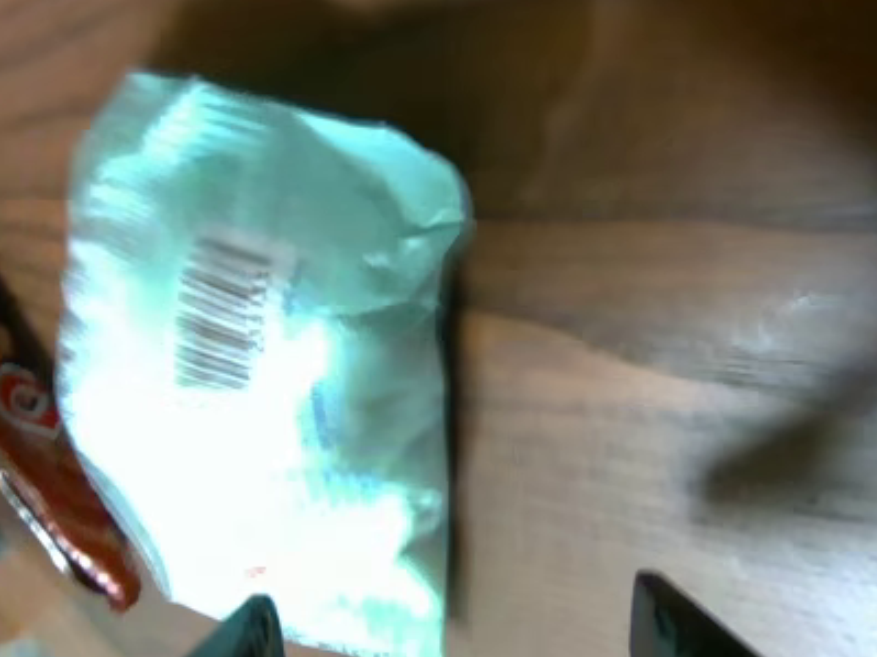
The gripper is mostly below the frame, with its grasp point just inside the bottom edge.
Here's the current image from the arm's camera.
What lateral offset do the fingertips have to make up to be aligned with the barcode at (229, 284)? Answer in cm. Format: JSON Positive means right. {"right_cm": -2.5}
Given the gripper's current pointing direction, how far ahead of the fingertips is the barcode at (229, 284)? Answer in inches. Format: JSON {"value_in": 0.5}
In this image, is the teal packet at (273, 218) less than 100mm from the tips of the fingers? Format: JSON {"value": true}
